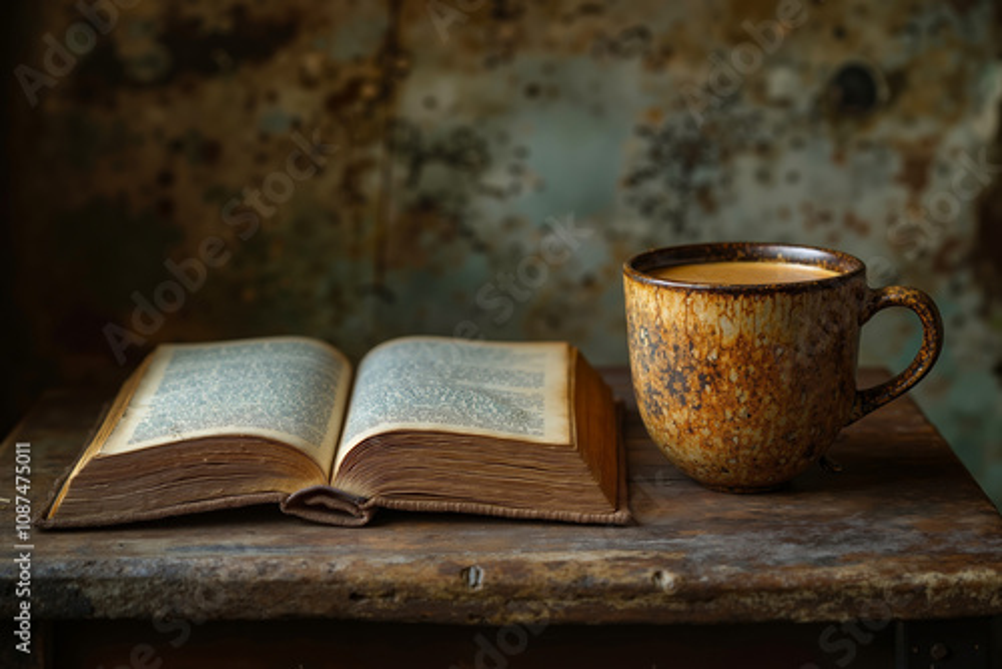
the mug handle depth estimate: 69.6 cm
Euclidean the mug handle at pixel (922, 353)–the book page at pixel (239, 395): 28.8 cm
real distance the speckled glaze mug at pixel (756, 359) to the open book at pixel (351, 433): 16.6 cm
